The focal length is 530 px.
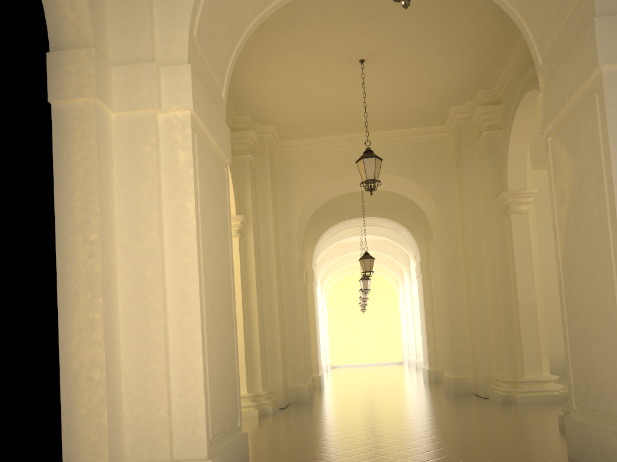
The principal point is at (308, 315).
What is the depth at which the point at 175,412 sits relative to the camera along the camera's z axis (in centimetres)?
467

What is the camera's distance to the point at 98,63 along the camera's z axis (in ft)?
14.8

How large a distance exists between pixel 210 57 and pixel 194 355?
3.18m

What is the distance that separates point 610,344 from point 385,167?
943cm

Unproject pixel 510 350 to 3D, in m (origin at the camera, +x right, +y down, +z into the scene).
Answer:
(4.18, 0.73, 10.94)

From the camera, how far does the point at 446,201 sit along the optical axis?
13008mm

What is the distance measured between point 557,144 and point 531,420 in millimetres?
4486

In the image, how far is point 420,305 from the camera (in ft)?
60.4

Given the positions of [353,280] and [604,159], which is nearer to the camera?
[604,159]

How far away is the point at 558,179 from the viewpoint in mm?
5569

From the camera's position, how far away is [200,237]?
4.90 meters

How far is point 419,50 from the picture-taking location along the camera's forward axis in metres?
9.53

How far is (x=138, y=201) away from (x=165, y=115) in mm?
854

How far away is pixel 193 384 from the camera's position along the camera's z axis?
4.67m

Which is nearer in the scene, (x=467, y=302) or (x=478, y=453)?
(x=478, y=453)

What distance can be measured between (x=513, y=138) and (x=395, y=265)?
20.0 meters

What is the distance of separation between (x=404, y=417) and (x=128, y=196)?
6.51 m

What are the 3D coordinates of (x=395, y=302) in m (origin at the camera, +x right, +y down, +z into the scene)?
(6.51, -0.91, 39.43)

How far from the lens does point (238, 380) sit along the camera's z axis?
237 inches

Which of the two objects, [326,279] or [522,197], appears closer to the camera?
[522,197]

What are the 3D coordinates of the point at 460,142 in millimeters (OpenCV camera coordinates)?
(3538, -4040, 12318)

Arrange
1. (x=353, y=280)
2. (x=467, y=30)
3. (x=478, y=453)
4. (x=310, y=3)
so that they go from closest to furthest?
(x=478, y=453) → (x=310, y=3) → (x=467, y=30) → (x=353, y=280)

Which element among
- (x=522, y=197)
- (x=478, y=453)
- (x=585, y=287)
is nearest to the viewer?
(x=585, y=287)
